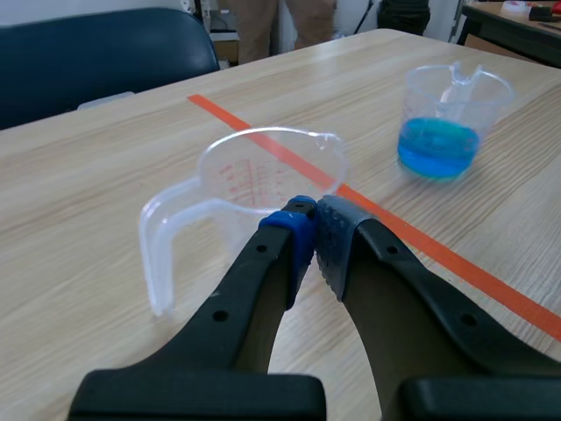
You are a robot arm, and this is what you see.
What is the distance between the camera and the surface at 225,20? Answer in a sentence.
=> It's roughly 2383 millimeters from the lens.
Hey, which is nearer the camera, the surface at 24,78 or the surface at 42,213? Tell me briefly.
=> the surface at 42,213
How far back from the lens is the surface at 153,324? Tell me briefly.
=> Estimated at 226 millimeters.
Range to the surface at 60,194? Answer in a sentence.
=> The surface at 60,194 sits about 334 millimeters away.
